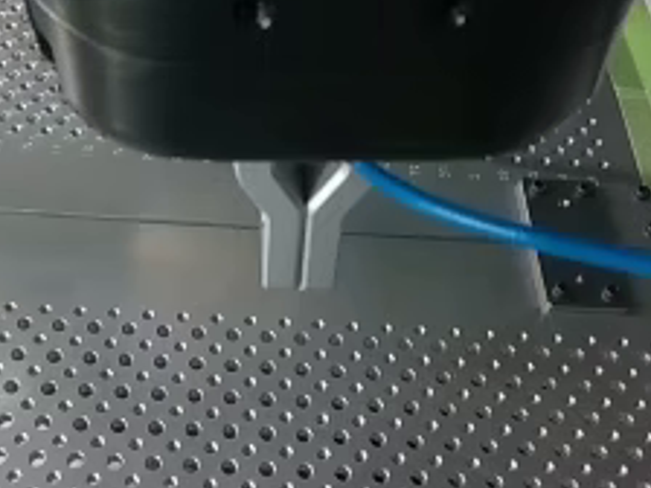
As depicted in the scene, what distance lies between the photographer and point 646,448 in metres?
0.507

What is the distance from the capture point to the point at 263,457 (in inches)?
18.36

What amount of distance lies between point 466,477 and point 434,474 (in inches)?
0.66

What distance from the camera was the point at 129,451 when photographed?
0.456 m

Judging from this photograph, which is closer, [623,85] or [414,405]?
[414,405]

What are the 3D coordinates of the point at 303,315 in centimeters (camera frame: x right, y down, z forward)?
(-1.3, 4.2, 52.2)

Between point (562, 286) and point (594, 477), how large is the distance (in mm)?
119

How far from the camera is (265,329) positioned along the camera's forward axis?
513 millimetres

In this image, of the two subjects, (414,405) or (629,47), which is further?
(629,47)

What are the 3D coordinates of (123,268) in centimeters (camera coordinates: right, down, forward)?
(-12.1, 1.5, 52.2)

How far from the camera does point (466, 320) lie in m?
0.538

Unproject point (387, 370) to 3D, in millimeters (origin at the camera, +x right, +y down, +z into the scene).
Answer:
(35, 72, 509)

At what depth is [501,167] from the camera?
2.025 ft

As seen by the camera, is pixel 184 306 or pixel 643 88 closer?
pixel 184 306

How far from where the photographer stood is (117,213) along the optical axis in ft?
1.789

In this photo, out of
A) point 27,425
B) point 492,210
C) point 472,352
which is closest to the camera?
point 27,425

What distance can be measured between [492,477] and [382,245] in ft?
0.507

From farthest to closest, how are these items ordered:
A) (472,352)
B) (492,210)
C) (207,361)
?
(492,210) → (472,352) → (207,361)

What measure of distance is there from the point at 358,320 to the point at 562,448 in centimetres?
13.0

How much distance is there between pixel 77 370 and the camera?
0.479 meters

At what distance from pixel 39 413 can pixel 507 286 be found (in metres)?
0.288

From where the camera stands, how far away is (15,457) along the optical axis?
0.444 metres
